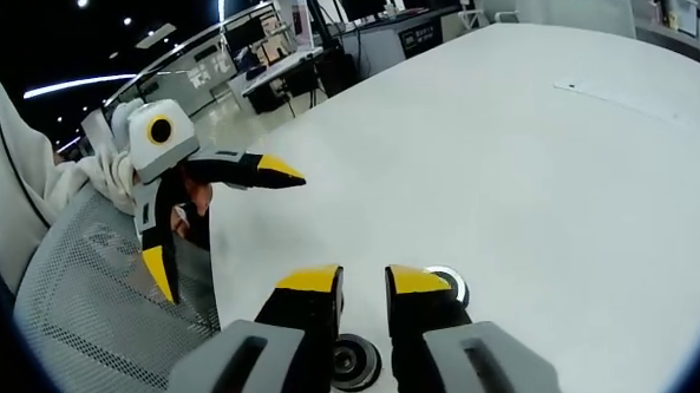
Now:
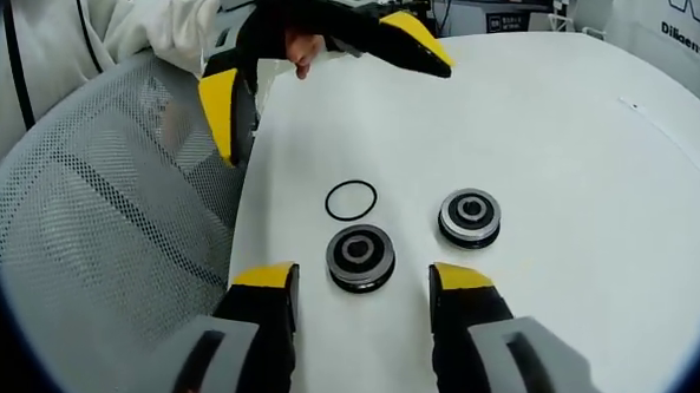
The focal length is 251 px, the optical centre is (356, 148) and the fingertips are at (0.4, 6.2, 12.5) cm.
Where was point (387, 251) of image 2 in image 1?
[369, 356]
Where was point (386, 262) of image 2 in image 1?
[371, 365]
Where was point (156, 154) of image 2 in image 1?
[126, 297]
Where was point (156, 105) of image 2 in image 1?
[112, 244]
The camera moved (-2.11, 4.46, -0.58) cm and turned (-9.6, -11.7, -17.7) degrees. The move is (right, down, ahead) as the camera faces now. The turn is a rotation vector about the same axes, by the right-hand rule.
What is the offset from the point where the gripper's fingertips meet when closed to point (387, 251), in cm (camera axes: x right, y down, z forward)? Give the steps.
Match in image 1: (369, 356)
Lens distortion: too large to triangulate
Estimated depth ≈ 13.8 cm
Right of the camera ≈ 1.8 cm
Down from the camera ≈ 6.1 cm
Offset = (right, down, depth) − fingertips = (1.8, 6.1, 13.8) − (0.4, 6.2, 12.5) = (1.4, -0.1, 1.3) cm
Is that point where the fingertips would close? maybe
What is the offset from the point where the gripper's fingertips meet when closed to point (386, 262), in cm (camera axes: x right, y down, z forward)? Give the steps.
Match in image 1: (371, 365)
Lens distortion: too large to triangulate
Estimated depth ≈ 13.3 cm
Right of the camera ≈ 1.7 cm
Down from the camera ≈ 6.6 cm
Offset = (right, down, depth) − fingertips = (1.7, 6.6, 13.3) − (0.4, 6.2, 12.5) = (1.3, 0.4, 0.8) cm
Is that point where the fingertips would close? maybe
